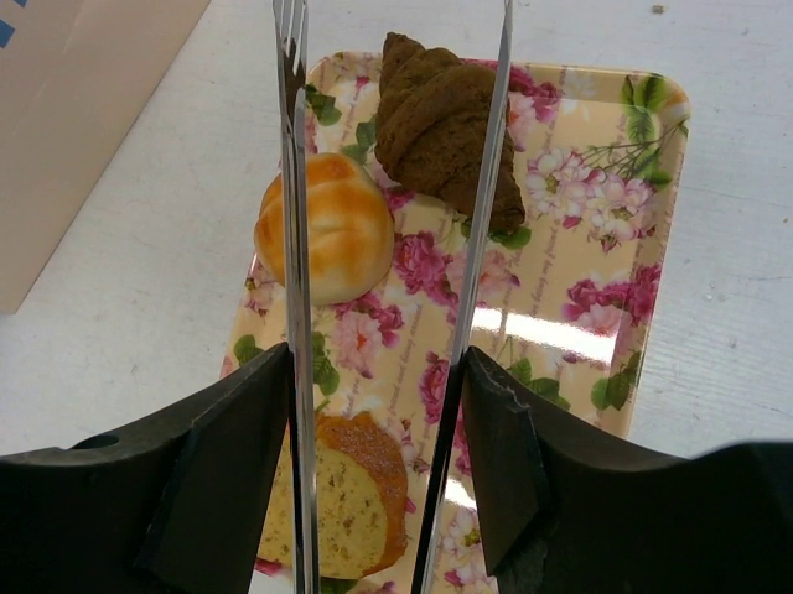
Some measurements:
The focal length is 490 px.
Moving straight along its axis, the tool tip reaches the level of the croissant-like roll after 5.1 inches.
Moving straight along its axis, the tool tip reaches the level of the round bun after 3.8 inches.
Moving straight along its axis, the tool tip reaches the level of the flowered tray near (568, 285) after 3.2 inches.
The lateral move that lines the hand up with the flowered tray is 3.6 inches to the right.
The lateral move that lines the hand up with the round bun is 0.6 inches to the left.
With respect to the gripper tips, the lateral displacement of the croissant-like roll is 0.9 inches to the right.
